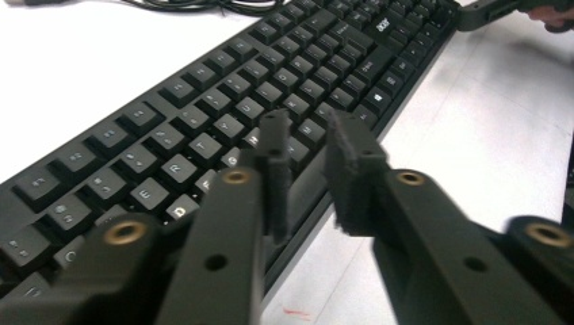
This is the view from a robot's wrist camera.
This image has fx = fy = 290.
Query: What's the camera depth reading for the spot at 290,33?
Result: About 22.5cm from the camera.
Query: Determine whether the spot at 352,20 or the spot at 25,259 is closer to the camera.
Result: The spot at 25,259 is closer to the camera.
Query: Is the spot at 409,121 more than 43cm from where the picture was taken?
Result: nope
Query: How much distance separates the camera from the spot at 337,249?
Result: 16.6cm, roughly.
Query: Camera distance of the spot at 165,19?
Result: Roughly 24.3cm.
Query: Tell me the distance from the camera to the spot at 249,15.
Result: It's 26.5cm away.
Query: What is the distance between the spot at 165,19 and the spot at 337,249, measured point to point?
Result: About 22.6cm apart.
